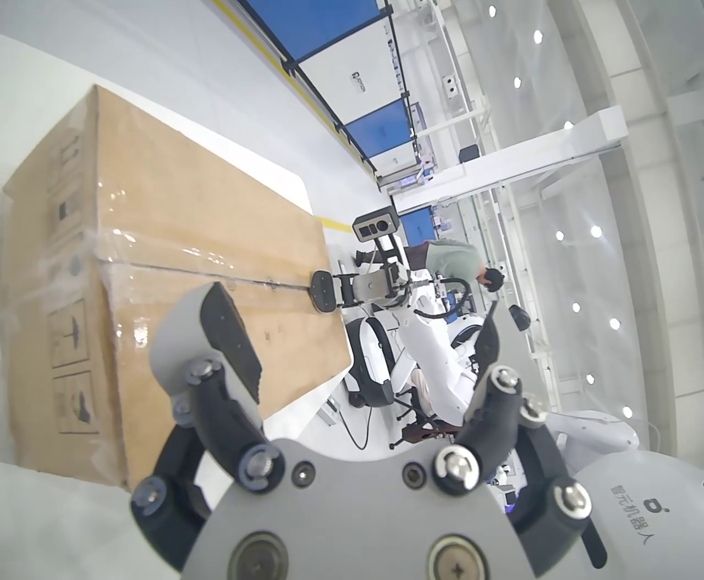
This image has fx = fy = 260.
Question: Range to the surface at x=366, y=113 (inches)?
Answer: 144.8 in.

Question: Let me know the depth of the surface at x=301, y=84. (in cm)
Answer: 281.9 cm.

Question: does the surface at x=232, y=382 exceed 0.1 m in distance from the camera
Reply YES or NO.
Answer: NO.

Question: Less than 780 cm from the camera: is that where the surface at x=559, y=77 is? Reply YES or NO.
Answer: YES.

